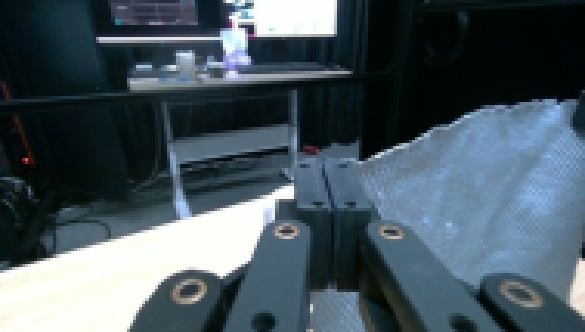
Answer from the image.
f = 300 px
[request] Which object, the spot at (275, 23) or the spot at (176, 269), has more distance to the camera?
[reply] The spot at (275, 23)
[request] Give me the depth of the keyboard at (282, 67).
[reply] 5.0 feet
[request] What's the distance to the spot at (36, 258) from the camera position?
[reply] 4.3 feet
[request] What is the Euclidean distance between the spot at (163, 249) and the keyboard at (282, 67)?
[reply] 4.1 feet
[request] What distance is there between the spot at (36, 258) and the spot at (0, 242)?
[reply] 0.6 feet
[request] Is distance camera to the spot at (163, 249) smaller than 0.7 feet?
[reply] Nope
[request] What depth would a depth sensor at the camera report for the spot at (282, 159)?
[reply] 7.7 feet
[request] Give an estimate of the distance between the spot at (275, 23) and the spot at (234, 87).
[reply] 2.3 feet
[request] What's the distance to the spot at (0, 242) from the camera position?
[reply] 3.8 feet
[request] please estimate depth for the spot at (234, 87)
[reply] 3.7 feet
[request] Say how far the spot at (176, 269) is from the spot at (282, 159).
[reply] 6.3 feet
